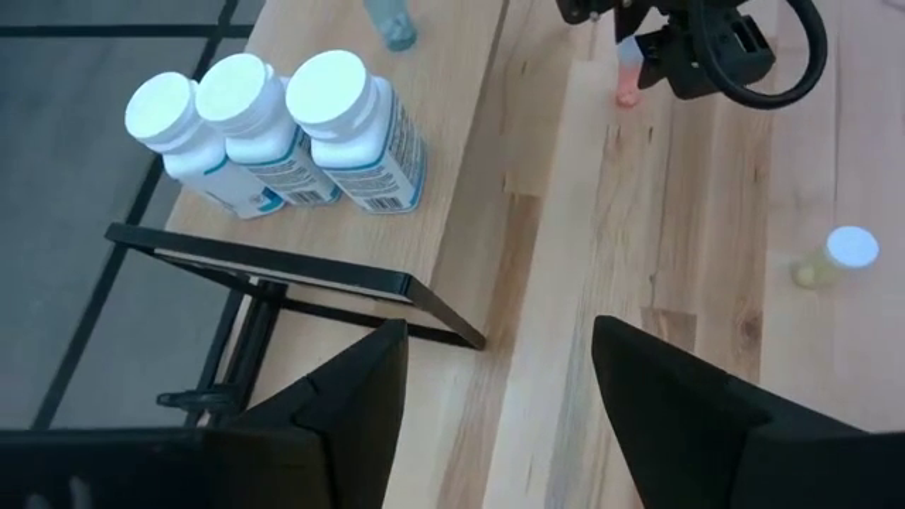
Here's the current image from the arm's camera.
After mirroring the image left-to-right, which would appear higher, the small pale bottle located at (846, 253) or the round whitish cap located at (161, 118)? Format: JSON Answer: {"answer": "the round whitish cap"}
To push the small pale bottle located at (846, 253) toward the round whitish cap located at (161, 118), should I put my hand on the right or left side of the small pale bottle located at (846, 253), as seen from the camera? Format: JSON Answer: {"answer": "right"}
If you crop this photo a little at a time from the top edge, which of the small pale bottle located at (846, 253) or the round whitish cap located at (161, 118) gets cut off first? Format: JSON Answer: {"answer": "the round whitish cap"}
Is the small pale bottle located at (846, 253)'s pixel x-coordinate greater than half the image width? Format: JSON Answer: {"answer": "yes"}
